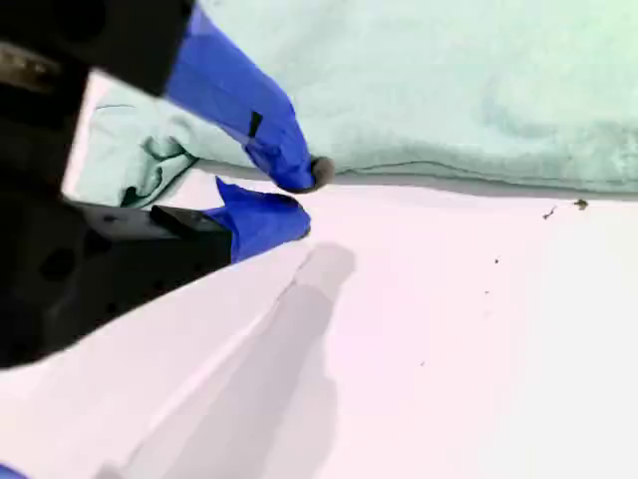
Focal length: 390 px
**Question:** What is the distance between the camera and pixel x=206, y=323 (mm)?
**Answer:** ~145 millimetres

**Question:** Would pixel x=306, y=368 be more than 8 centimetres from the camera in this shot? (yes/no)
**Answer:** Yes

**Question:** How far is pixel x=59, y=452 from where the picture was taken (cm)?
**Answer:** ~14.1 centimetres

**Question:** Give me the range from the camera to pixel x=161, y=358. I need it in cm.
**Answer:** ~14.5 centimetres

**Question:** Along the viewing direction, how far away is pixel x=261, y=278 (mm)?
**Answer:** ~146 millimetres

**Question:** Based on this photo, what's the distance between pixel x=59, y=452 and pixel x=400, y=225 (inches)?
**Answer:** ~5.8 inches

